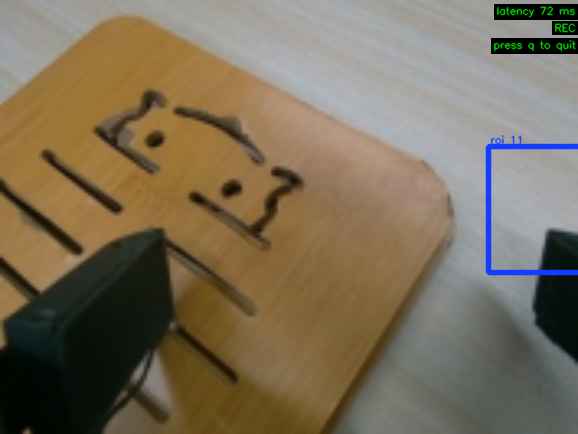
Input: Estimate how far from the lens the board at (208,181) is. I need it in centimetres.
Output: 11.7
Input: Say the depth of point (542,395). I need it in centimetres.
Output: 9.1
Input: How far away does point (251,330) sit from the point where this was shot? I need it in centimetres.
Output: 9.7
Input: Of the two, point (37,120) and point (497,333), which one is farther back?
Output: point (37,120)
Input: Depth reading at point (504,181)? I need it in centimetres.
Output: 11.5
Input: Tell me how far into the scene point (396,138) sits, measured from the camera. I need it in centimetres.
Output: 12.6
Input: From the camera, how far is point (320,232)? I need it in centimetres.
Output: 10.4
